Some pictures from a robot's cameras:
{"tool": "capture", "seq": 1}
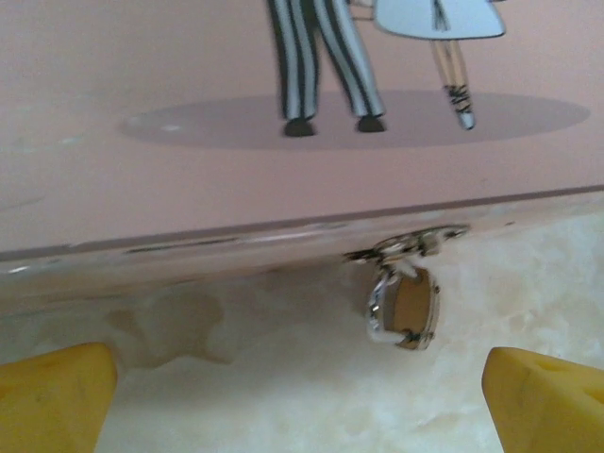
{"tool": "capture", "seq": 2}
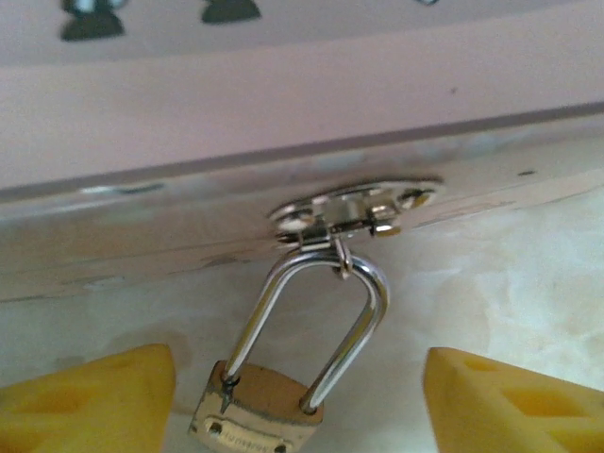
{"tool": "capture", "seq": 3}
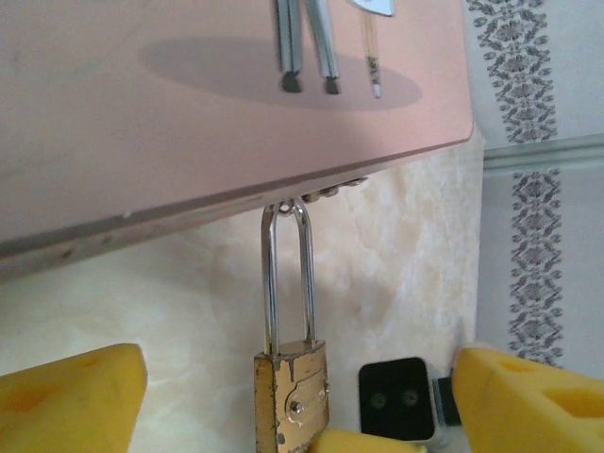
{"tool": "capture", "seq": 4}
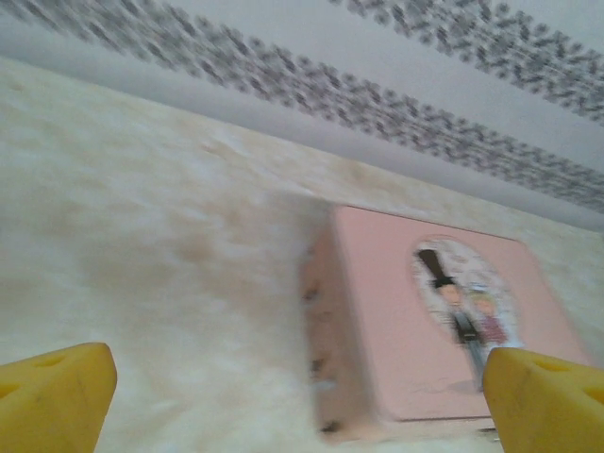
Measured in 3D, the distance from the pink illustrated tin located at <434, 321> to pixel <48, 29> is 48.1 cm.
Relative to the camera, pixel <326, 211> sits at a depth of 44.5 cm.
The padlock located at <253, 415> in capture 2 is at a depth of 8.9 cm.
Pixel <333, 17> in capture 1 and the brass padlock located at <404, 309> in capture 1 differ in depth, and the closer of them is pixel <333, 17> in capture 1.
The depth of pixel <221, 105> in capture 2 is 3.9 cm.
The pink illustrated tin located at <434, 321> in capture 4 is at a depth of 28.6 cm.
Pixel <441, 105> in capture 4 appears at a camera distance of 49.3 cm.
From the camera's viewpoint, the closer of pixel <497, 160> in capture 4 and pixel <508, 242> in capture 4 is pixel <508, 242> in capture 4.
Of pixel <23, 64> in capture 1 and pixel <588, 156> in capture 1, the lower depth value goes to pixel <23, 64> in capture 1.
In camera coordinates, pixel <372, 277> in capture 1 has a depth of 15.8 cm.
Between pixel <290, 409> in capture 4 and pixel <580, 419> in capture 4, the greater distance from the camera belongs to pixel <290, 409> in capture 4.
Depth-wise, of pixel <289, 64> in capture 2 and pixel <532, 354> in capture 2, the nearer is pixel <289, 64> in capture 2.
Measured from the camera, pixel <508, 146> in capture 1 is 8.1 cm away.
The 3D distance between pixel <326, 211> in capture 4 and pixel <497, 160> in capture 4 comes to 31.7 cm.
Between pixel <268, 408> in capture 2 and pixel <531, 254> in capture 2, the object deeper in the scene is pixel <531, 254> in capture 2.
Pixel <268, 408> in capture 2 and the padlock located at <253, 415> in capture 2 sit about 0.4 cm from each other.
